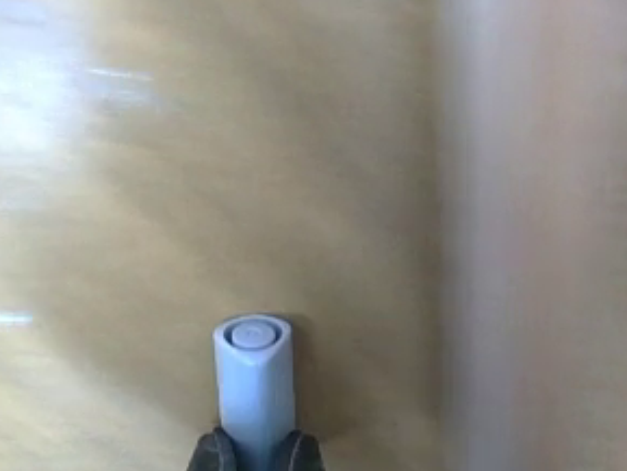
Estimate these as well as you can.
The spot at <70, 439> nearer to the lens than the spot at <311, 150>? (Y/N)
N
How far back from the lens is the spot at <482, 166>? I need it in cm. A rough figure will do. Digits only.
13
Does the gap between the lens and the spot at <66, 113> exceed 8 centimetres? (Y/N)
Y
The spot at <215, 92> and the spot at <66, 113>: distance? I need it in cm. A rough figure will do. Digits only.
2
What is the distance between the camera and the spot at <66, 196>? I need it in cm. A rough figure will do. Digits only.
13
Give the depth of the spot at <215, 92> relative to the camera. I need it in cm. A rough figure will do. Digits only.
12
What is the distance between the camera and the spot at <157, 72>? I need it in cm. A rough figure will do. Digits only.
12
